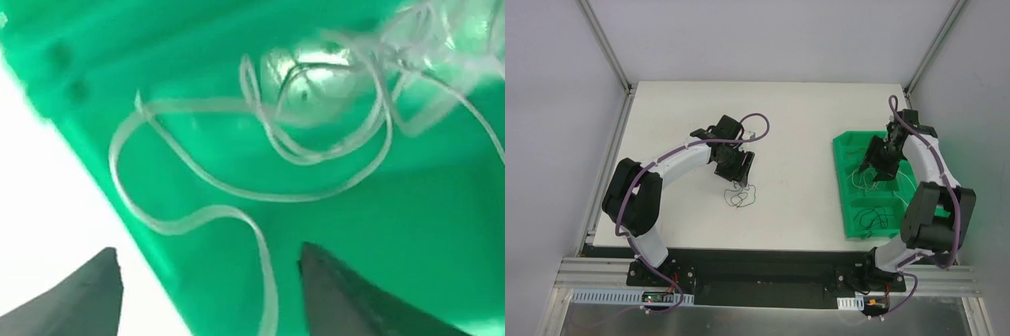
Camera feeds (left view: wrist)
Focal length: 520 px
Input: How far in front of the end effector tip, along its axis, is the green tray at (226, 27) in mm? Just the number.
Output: 24
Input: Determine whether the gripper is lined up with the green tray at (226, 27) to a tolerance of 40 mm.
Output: no
